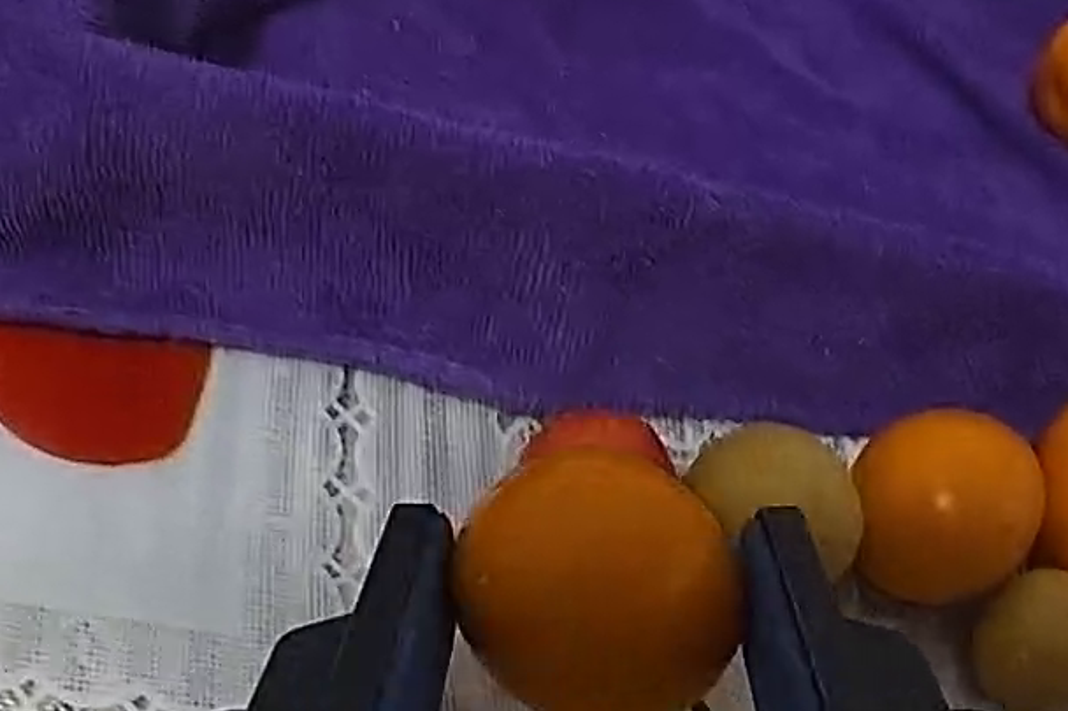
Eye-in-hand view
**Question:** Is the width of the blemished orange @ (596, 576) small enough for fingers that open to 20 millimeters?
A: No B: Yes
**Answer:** A: No

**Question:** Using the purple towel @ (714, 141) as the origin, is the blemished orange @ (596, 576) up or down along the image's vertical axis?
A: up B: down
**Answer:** B: down

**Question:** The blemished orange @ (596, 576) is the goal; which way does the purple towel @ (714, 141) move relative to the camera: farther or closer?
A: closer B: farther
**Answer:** A: closer

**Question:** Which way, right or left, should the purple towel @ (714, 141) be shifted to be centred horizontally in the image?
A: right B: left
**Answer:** B: left

